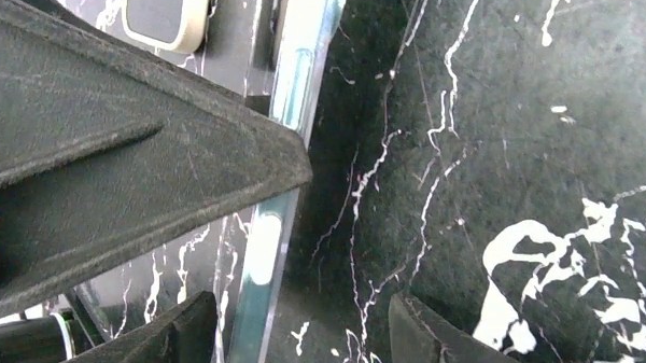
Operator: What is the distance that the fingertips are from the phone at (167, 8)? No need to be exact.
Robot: 7 in.
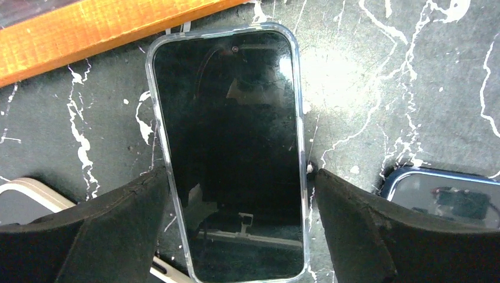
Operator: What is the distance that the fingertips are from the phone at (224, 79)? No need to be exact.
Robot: 2 in.
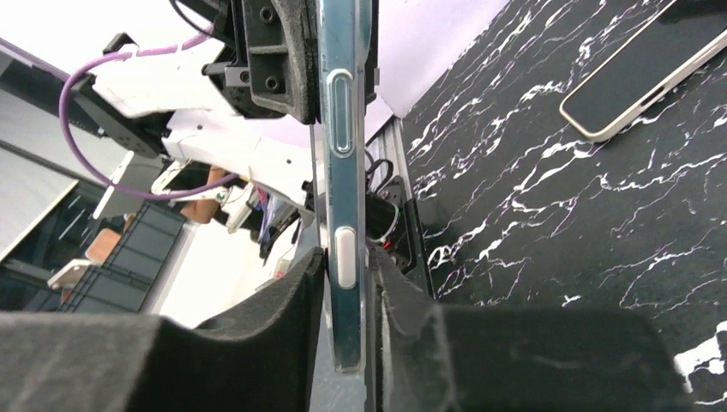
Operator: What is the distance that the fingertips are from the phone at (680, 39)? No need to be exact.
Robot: 14 in.
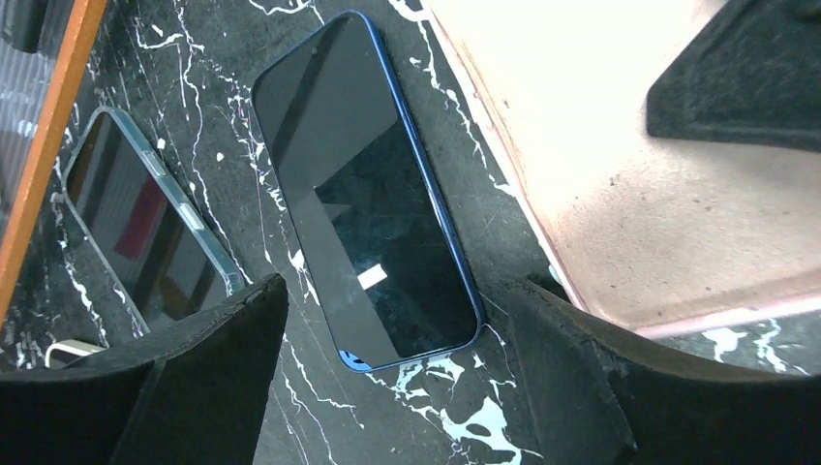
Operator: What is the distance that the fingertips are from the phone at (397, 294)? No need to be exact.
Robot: 1 in.
